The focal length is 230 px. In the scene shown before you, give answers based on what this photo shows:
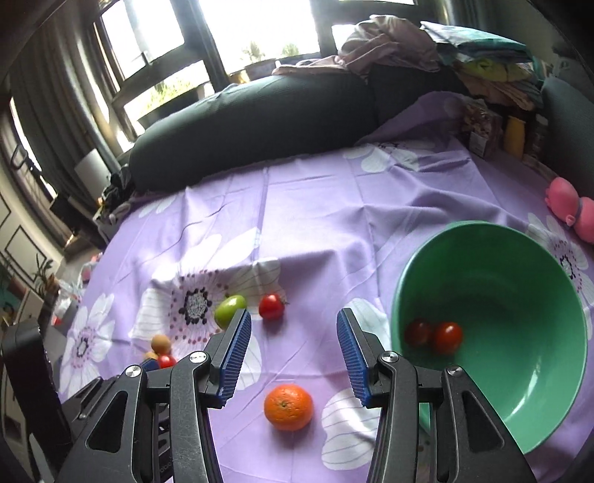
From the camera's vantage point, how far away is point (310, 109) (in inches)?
18.25

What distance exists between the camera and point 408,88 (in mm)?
398

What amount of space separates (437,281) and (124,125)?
1593mm

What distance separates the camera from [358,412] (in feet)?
0.466

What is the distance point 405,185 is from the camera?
32.4cm

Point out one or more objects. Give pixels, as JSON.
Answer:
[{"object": "bowl", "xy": [549, 416]}]

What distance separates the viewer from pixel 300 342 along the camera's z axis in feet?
0.728

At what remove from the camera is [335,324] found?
207mm

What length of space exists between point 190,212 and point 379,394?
44.9cm

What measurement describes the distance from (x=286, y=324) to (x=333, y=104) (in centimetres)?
49.3

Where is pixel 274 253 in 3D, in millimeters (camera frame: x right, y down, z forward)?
(-26, -1, 275)

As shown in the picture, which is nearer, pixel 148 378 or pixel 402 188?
pixel 148 378

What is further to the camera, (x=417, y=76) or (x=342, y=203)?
(x=417, y=76)

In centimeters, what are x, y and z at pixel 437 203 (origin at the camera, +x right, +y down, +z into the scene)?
(20.3, -7.3, 28.0)

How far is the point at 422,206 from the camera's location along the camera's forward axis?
0.290m

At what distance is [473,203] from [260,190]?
0.371 meters

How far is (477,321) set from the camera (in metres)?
0.175

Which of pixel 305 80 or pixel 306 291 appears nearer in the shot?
pixel 306 291
